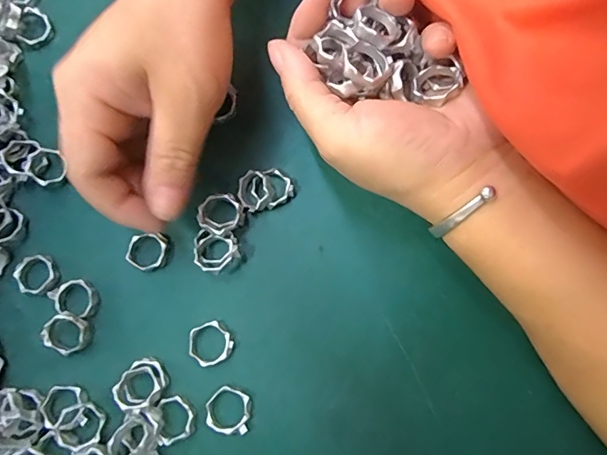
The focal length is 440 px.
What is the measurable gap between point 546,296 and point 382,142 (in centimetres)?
9.0

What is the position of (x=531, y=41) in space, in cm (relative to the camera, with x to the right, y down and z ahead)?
(8.4, -6.8, 15.8)

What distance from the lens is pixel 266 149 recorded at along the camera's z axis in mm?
252

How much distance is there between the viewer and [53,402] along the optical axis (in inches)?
9.15

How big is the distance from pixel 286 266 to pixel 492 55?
0.140 meters

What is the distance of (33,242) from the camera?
0.254 metres

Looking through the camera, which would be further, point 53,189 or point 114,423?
point 53,189

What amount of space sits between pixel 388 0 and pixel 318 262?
0.130m

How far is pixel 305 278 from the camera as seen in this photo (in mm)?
236

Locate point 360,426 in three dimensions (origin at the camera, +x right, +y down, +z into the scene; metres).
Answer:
(0.028, 0.099, 0.217)

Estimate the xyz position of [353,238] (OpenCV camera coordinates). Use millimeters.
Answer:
(27, 6, 238)

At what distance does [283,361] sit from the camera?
226 mm

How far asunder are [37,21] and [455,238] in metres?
0.285

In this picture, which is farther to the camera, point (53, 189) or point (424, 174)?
point (53, 189)

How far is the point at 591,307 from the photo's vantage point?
6.47 inches

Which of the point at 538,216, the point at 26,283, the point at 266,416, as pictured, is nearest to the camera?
the point at 538,216

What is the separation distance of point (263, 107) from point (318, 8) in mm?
74

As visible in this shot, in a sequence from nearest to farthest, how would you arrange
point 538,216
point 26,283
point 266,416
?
point 538,216, point 266,416, point 26,283

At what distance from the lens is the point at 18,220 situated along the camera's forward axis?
25.4 centimetres

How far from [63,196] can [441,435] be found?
0.790 ft

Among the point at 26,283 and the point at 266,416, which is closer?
the point at 266,416

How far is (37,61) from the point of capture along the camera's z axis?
0.282m

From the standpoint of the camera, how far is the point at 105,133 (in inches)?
7.46
